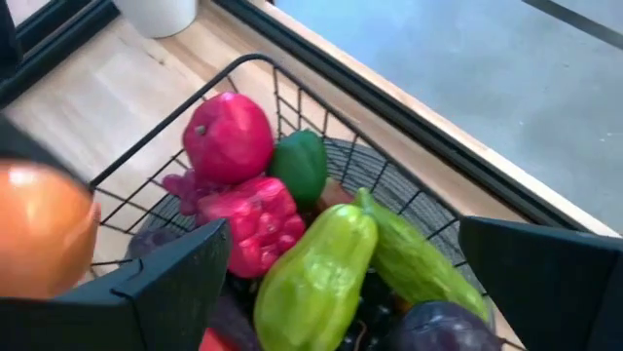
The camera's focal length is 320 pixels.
From where this photo was taken, how far away is the dark green pepper at pixel (301, 166)?
24.0 centimeters
i need the depth for the long light green pepper at pixel (311, 278)
18.3 centimeters
What distance is there between the round red fruit at pixel (228, 136) and the long light green pepper at pixel (311, 278)?
11.0 centimeters
Find the distance between the pink-red pepper at pixel (255, 222) and the camera.
20.9 centimeters
how far away is the pink-red pepper at pixel (255, 222) from the dark green pepper at pixel (301, 166)
5.7 centimeters
